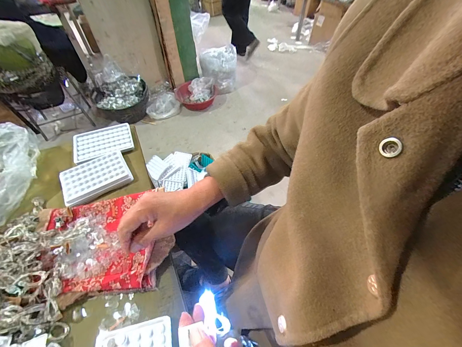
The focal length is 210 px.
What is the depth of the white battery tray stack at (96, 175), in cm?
45.0
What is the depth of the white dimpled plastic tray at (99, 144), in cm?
50.9
